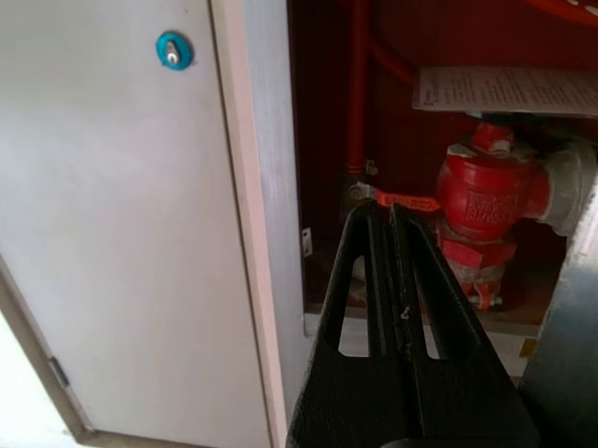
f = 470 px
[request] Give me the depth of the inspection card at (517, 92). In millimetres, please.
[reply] 450 mm
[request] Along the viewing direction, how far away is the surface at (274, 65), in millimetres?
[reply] 417 mm
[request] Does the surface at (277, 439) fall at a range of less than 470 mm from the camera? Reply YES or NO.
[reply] NO
